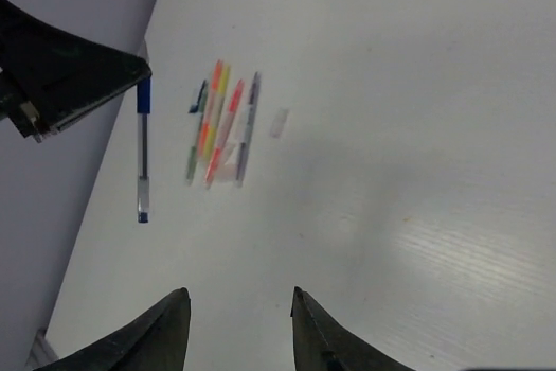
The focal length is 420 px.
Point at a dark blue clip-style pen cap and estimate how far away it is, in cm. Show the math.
Pixel: (145, 85)
Endpoints: (144, 80), (144, 112)
Span in pixels = 112 - 80 = 32 px
Actual span ≈ 2.4 cm
Depth = focal length · actual span / span in pixels = 420 · 2.4 / 32 = 31.5 cm
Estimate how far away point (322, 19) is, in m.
0.458
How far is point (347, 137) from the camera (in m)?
0.407
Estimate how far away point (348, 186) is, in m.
0.395
